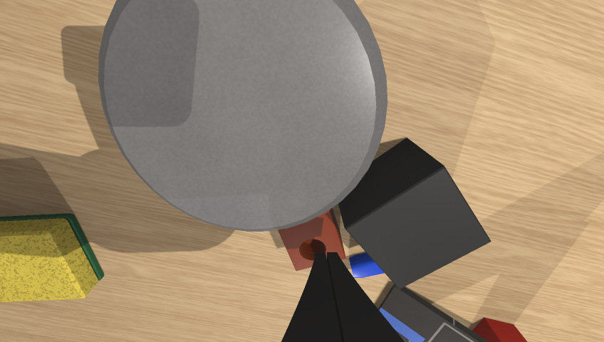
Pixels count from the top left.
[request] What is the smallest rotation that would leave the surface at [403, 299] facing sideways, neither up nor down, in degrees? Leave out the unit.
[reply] 58
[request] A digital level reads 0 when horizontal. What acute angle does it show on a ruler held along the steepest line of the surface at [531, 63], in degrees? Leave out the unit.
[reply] 0
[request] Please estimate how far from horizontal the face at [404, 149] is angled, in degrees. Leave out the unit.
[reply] 90
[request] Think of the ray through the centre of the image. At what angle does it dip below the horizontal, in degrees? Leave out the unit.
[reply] 66
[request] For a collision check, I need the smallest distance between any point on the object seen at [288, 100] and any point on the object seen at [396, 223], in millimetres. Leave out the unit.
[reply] 47
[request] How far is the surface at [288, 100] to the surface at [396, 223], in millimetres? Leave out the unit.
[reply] 112
